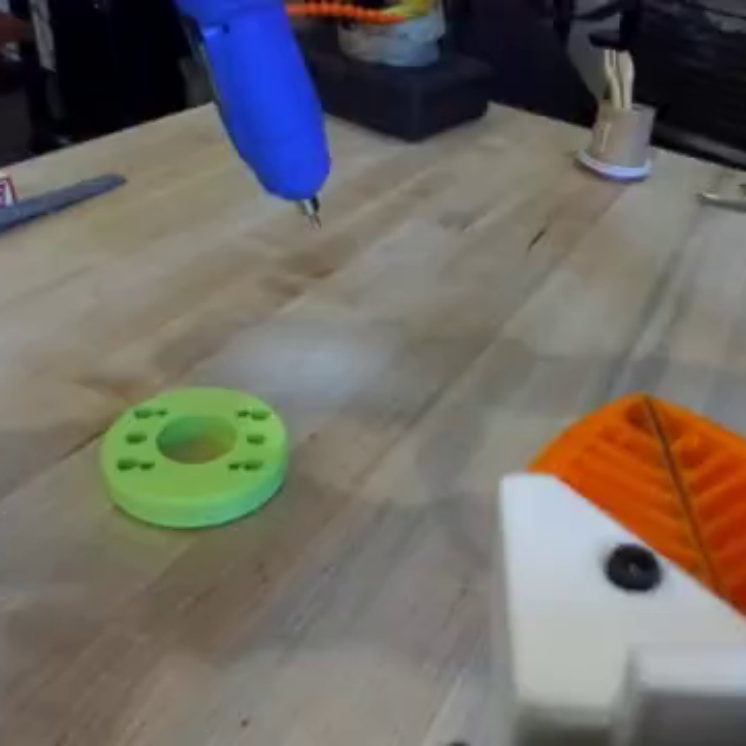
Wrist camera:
Prompt: Let's figure out how wide the smooth green toy seen at (195, 444) is. (in inches)
Response: 3.4 inches

